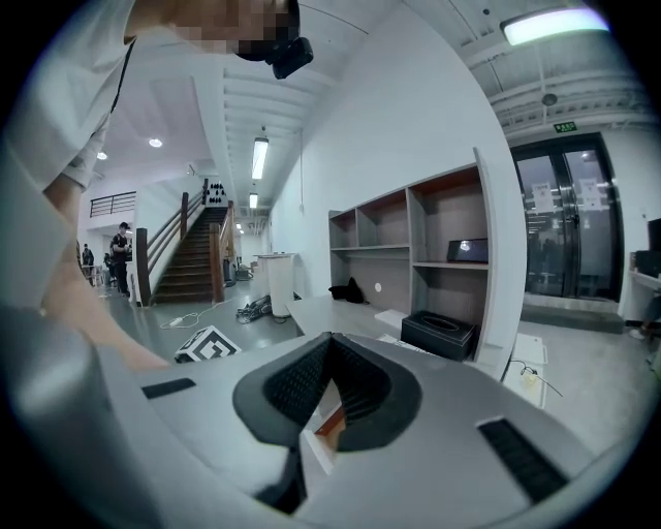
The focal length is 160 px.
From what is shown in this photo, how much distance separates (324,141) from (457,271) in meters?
1.611

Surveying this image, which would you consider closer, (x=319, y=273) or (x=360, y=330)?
(x=360, y=330)

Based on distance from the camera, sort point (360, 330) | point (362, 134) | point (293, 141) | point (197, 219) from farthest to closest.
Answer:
point (197, 219) > point (293, 141) > point (362, 134) > point (360, 330)

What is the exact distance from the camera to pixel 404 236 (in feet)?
2.270

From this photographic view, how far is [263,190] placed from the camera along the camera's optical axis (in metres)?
4.117

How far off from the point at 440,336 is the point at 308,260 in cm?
169.8

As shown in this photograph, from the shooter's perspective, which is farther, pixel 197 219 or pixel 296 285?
pixel 197 219

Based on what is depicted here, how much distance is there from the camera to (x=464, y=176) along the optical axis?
0.368m

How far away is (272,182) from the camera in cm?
368.1

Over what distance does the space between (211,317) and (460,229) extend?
8.389 ft

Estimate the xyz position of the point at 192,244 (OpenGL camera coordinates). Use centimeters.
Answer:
(-380.3, 40.8, -338.7)

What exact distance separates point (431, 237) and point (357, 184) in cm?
62.9

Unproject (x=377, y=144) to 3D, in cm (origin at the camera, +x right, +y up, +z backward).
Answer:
(26.3, 68.0, -78.0)

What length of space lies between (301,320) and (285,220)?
2.559 m

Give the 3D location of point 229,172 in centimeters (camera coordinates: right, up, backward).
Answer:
(-217.6, 184.7, -269.2)

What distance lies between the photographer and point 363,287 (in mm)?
988

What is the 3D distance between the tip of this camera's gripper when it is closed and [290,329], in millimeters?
1644

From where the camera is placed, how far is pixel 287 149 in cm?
244.5

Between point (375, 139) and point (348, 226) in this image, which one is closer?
point (375, 139)

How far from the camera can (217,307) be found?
6.828 ft

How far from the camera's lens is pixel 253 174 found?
2.548m

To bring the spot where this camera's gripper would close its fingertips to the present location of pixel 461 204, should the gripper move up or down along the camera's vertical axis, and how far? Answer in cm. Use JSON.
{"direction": "up", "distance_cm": 25.2}

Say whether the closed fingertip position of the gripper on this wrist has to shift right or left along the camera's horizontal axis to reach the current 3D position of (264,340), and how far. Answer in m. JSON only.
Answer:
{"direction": "left", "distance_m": 0.627}

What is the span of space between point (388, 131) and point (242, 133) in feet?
8.126

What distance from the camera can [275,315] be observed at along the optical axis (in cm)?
182.0

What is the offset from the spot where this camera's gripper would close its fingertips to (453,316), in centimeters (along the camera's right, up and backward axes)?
(47.3, -16.8, -38.7)

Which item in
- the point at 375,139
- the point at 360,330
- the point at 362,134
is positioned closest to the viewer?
the point at 360,330
